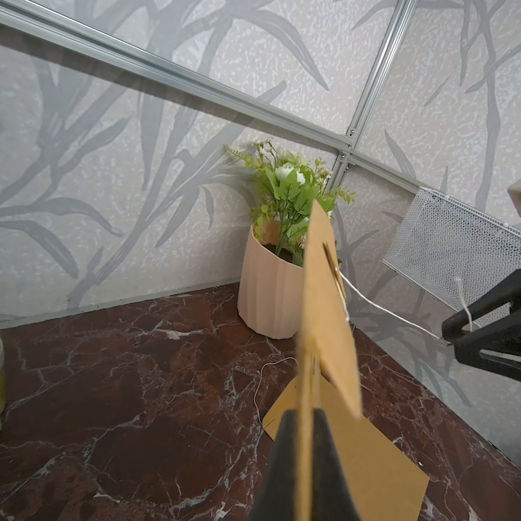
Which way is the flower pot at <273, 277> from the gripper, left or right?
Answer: Left
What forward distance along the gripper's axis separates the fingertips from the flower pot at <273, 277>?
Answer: 40.6 cm
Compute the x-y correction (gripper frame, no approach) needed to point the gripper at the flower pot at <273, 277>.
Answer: Left: 5.8 cm and down: 18.5 cm
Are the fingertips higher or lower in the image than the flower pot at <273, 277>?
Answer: Lower
